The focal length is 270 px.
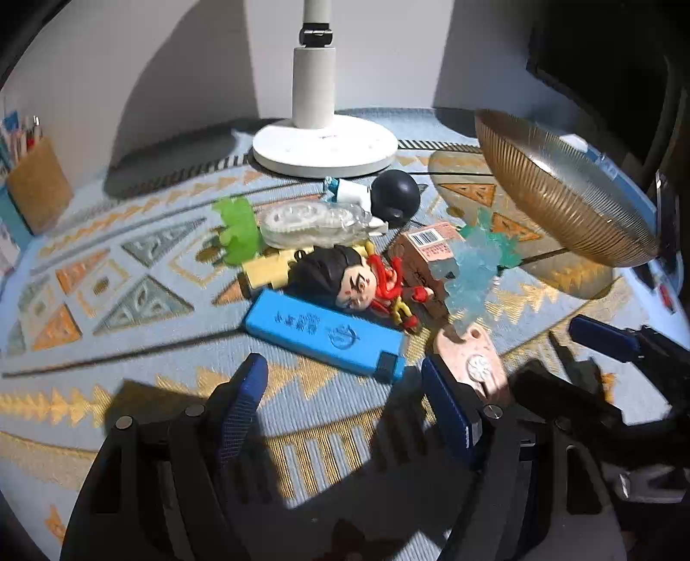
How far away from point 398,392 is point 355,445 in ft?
0.107

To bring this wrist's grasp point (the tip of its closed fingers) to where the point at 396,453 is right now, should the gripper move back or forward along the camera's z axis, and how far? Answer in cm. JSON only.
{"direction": "back", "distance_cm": 3.0}

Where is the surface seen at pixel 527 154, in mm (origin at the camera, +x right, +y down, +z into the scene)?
(275, -199, 285)

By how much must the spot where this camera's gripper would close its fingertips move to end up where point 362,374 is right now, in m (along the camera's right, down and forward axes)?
(0.010, 0.007, -0.008)

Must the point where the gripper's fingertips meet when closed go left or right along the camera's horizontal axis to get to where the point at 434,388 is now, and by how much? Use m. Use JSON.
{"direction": "right", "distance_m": 0.037}

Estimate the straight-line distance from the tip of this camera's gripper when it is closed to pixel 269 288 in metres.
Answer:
0.054

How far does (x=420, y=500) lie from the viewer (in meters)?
0.086

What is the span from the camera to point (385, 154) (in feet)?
0.749

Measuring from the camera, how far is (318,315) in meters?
0.126

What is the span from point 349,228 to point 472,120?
1.309ft

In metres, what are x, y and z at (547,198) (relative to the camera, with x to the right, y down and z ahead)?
(0.155, -0.067, 0.147)

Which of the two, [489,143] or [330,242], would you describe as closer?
[330,242]

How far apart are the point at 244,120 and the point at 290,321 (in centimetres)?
31.1

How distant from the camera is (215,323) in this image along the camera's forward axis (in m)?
0.134

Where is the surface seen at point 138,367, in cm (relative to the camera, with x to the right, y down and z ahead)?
(-11.4, 4.5, 11.2)

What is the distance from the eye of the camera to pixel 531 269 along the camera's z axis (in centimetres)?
17.4

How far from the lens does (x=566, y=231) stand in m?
0.153

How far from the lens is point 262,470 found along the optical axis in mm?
92

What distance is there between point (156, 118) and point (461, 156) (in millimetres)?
404

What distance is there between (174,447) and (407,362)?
0.109 metres

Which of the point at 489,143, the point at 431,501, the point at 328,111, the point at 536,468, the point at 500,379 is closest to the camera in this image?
the point at 536,468

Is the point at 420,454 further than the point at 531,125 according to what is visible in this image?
No

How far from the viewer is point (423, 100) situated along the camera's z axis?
1.069ft

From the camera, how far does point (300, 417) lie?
10.9cm

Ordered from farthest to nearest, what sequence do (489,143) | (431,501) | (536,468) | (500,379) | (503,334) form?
(489,143) → (503,334) → (500,379) → (431,501) → (536,468)

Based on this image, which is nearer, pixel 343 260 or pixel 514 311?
pixel 343 260

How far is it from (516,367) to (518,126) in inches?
13.29
